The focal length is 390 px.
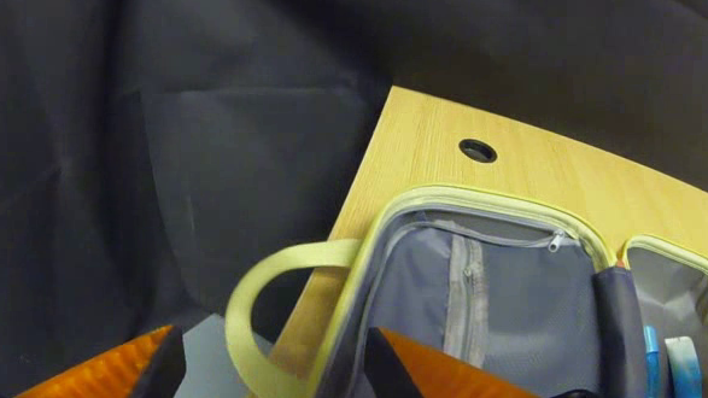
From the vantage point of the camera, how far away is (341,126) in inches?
26.53

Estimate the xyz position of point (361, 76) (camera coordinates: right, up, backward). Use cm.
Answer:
(1.8, 23.1, -61.9)

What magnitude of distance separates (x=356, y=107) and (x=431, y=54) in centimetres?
17.3

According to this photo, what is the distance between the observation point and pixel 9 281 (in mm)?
375

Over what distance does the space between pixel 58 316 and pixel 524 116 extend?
90.0 centimetres

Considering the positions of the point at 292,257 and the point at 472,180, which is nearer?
the point at 292,257

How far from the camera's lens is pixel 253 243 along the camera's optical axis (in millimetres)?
791

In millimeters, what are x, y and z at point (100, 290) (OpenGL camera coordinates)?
(-461, -207, -591)

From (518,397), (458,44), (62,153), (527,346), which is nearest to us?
(518,397)

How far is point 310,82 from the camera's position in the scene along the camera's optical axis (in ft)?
2.04

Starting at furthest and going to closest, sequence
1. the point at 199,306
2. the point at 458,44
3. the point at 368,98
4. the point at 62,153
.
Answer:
the point at 199,306, the point at 368,98, the point at 458,44, the point at 62,153

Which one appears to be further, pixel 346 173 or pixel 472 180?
pixel 346 173

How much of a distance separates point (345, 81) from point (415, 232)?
396 mm

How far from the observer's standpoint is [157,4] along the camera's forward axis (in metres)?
0.46

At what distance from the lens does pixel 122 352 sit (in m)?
0.10

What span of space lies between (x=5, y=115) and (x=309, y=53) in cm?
46.8

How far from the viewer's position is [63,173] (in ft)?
1.42

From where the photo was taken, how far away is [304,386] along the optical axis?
0.20 metres

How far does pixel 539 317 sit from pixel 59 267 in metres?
0.64

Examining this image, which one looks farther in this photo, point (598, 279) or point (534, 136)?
point (534, 136)

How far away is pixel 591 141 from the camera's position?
24.25 inches

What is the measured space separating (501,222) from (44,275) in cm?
62.9

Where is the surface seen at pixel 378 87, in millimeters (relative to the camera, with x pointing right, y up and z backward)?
(46, 213, -632)
